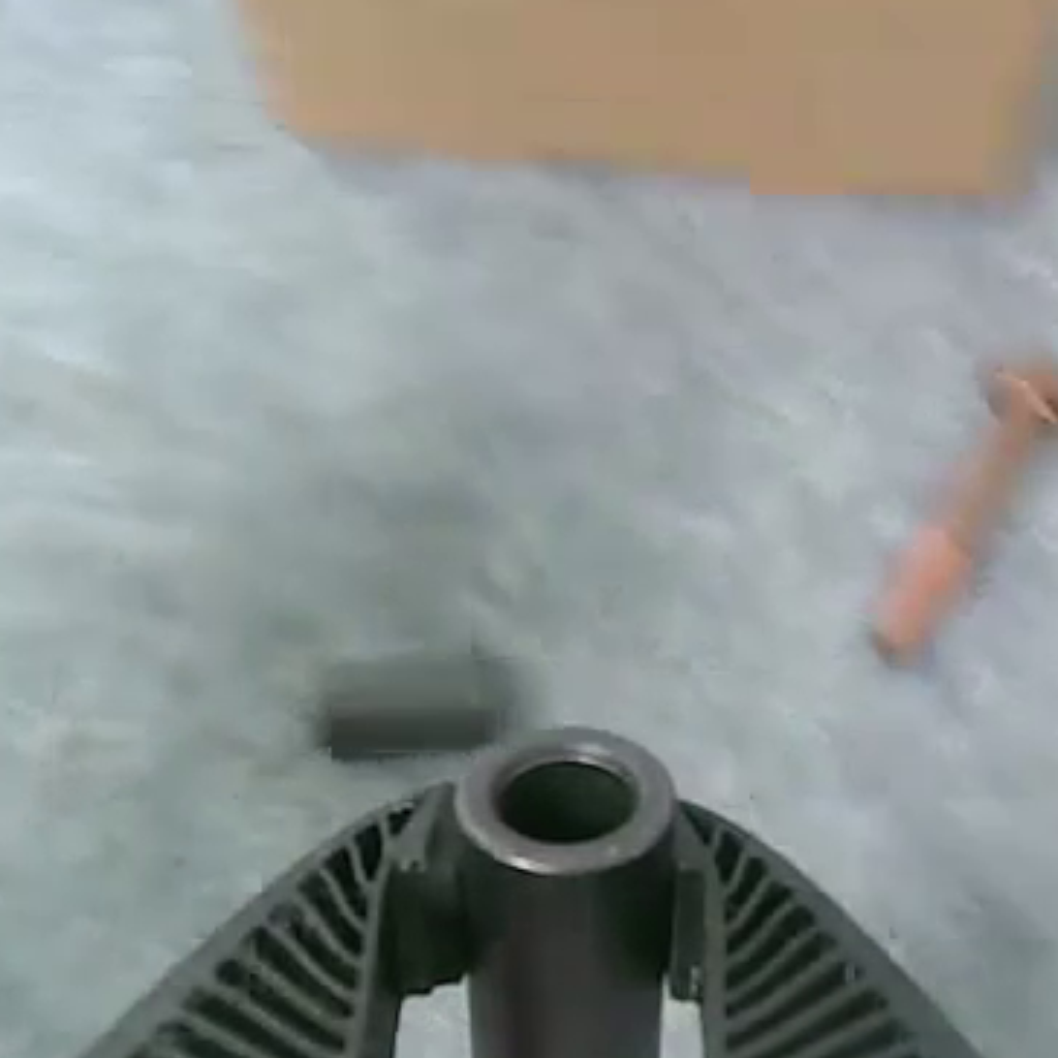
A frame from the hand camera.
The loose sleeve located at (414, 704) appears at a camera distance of 247 millimetres.
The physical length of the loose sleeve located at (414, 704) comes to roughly 41 millimetres.
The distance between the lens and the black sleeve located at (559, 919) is 115 millimetres.
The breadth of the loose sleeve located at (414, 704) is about 19 millimetres.
